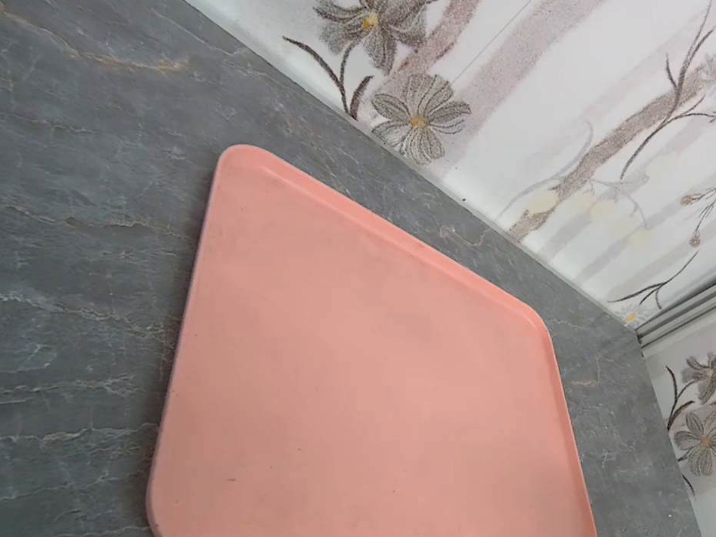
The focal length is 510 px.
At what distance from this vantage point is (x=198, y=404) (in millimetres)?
304

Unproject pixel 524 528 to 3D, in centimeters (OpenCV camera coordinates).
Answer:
(13.7, 20.3, 39.7)

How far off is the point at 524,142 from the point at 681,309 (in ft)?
1.58

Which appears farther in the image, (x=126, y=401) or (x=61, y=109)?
(x=61, y=109)

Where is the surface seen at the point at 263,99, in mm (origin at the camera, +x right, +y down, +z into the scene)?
(-68, -129, 478)

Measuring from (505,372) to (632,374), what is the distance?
0.36 metres

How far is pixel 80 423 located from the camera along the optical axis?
27.6 cm

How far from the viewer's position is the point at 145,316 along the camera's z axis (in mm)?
319

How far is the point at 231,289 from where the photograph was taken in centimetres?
35.5

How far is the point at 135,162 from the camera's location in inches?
14.50

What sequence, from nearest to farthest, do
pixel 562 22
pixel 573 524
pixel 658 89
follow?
pixel 573 524, pixel 562 22, pixel 658 89

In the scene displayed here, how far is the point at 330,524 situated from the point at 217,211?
19.9 centimetres

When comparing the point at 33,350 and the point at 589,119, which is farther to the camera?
the point at 589,119

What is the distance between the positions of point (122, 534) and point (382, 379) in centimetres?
17.8

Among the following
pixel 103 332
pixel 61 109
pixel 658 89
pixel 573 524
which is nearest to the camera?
pixel 103 332

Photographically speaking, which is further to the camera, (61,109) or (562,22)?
(562,22)

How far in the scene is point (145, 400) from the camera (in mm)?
296

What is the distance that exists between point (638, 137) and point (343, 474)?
529 millimetres

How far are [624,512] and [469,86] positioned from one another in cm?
48.1

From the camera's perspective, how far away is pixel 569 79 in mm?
551

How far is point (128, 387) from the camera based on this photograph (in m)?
0.29

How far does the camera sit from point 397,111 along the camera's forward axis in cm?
58.9

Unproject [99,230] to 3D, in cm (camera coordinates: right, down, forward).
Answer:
(-12.8, -1.7, 33.2)
